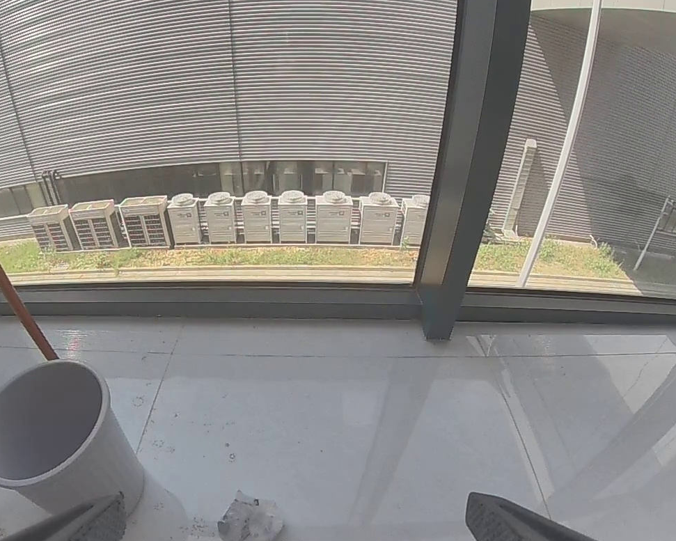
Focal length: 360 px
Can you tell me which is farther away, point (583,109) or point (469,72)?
Point (583,109)

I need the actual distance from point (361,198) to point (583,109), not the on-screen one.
~613 millimeters

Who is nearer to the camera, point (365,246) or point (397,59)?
Point (397,59)

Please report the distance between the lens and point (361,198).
~905 millimeters

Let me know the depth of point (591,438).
~676 millimeters

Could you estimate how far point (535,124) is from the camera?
~815 millimeters

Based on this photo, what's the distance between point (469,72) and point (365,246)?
~486 millimeters

